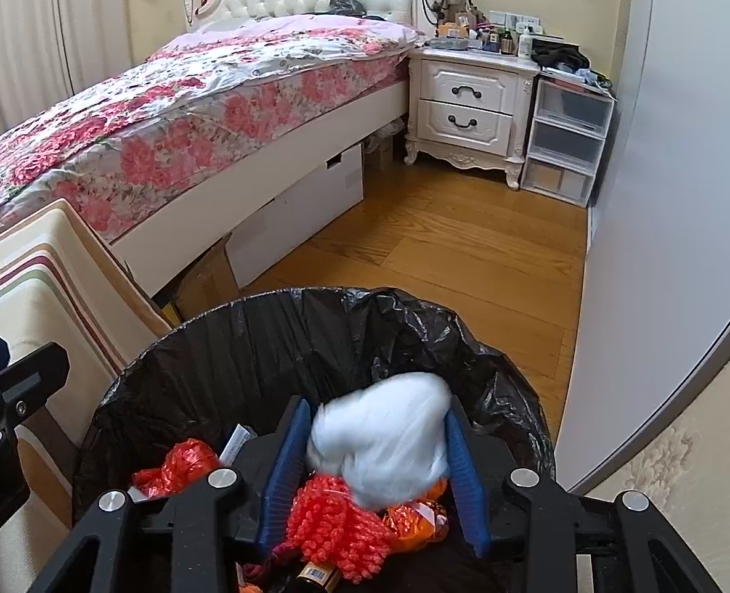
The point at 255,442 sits 9.1 centimetres from the camera.
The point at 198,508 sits 6.3 centimetres from the camera.
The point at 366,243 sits 125.3 centimetres from the camera.
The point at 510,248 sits 122.5 centimetres from the camera.
